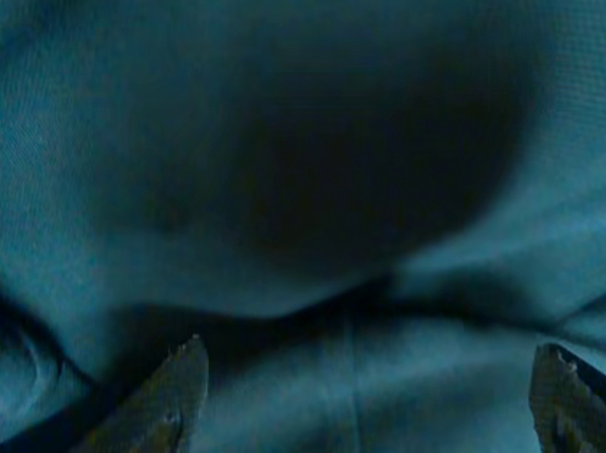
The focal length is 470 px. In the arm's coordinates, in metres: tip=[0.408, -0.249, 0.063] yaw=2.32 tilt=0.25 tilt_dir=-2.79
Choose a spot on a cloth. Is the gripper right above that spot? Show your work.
Cloth: at (248, 127)
Spot straight below the gripper: (355, 274)
Offset right in the picture: about -0.027 m
Offset up in the picture: about 0.044 m
Picture right, in the arm's axes = (cos(yaw), sin(yaw)) = (cos(2.32), sin(2.32)) = (-0.681, 0.732)
Picture up, in the arm's axes = (-sin(yaw), cos(yaw)) = (-0.732, -0.681)
Move = offset right * picture right + offset up * picture up = -0.027 * (-0.681, 0.732) + 0.044 * (-0.732, -0.681) = (-0.014, -0.050) m
Target = tip + move = (0.408, -0.249) + (-0.014, -0.050) = (0.394, -0.299) m
Distance to move = sqrt((-0.014)^2 + (-0.050)^2) = 0.052 m
Lined up (within 0.02 m)? 0.052 >= 0.02, so no
